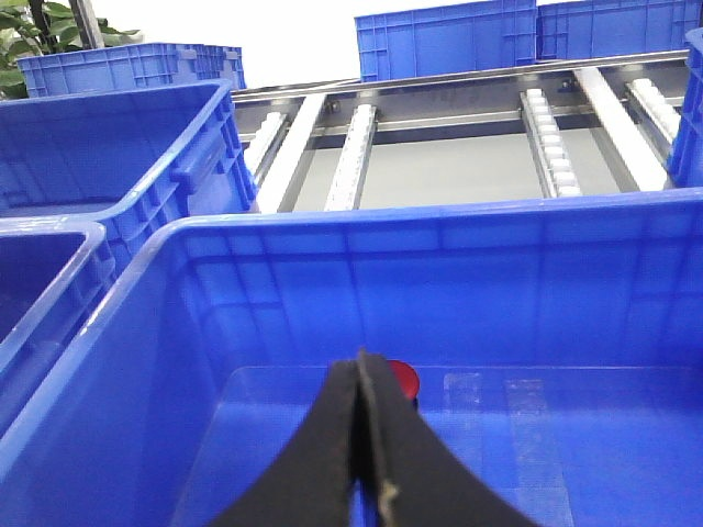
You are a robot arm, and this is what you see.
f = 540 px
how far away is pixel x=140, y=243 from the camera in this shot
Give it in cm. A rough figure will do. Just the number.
46
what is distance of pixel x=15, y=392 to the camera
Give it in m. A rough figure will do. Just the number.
0.30
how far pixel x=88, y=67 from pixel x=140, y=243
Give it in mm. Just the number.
1132
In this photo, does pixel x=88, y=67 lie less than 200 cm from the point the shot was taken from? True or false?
True
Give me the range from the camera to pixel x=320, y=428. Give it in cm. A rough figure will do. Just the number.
9
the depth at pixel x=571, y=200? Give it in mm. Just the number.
358
